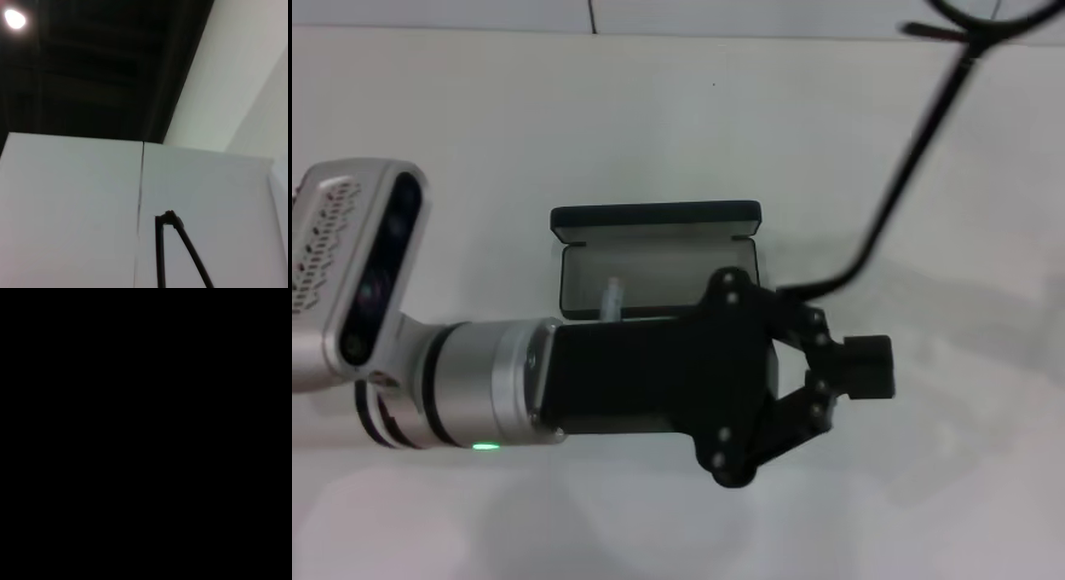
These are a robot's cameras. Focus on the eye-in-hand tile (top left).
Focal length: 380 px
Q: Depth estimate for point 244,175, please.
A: 37.7 inches
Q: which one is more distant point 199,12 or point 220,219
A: Point 199,12
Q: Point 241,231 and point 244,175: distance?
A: 6.0 inches
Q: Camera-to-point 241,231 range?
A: 34.3 inches
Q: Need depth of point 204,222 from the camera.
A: 34.7 inches
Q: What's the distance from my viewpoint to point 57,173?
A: 37.3 inches
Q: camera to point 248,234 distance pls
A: 34.2 inches
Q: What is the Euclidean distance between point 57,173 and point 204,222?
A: 14.9 inches
